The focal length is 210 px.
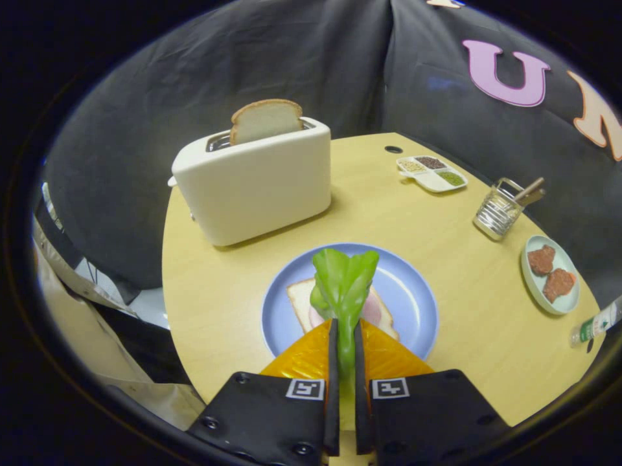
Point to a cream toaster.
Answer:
(253, 184)

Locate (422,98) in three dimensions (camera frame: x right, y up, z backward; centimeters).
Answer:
(34.4, 54.3, -50.8)

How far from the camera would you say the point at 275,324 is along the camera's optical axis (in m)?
0.219

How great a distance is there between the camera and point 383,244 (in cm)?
30.5

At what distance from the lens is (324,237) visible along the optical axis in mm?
323

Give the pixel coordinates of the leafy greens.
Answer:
(342,284)

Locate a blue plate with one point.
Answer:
[409,292]

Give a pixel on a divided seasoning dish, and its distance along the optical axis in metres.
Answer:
[433, 172], 0.421 metres

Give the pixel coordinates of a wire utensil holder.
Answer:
(499,213)

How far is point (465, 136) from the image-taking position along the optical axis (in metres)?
0.461

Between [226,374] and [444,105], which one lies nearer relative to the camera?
[226,374]

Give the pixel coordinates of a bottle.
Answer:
(606, 318)

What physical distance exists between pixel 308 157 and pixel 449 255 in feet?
0.875

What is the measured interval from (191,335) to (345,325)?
0.232 metres

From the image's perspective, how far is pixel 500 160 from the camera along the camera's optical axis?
0.394 meters

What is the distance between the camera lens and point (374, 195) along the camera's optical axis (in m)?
0.390

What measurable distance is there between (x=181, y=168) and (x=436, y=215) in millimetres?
406

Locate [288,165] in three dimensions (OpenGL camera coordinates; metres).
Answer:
(-0.030, 0.094, -0.248)

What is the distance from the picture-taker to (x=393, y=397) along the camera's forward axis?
4.8 centimetres

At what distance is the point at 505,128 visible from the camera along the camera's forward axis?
0.319m

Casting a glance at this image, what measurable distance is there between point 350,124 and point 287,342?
2.640 feet

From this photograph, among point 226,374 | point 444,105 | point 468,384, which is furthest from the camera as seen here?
point 444,105

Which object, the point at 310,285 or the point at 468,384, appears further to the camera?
the point at 310,285
